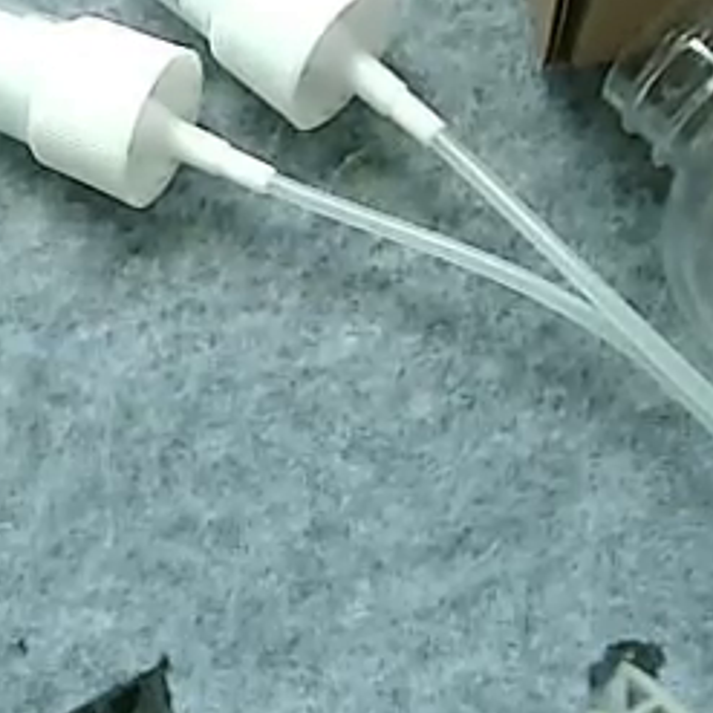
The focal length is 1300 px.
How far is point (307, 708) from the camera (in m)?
0.18
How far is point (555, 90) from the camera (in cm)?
18.7
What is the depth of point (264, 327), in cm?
19.1
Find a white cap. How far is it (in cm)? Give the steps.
Pixel: (96, 93)
Opposite edges: (53, 165), (118, 26)
Size in the image = √((118 - 53)² + (165 - 26)²) = 153 px
Actual size ≈ 2.1 cm
Depth = focal length × actual size / size in the image = 1300 × 2.1 / 153 = 17.8 cm
